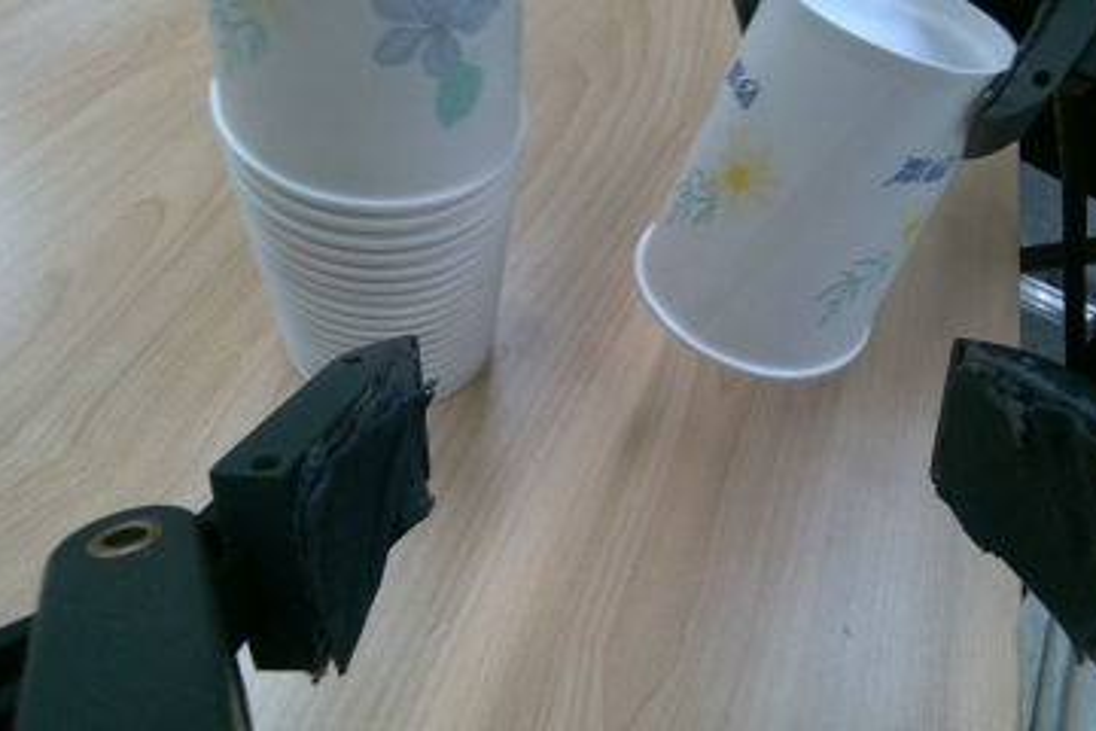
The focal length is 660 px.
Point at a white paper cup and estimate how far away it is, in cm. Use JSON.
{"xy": [823, 156], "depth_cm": 13.7}
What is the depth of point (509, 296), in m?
0.257
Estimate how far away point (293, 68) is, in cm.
12.0
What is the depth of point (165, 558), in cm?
5.9
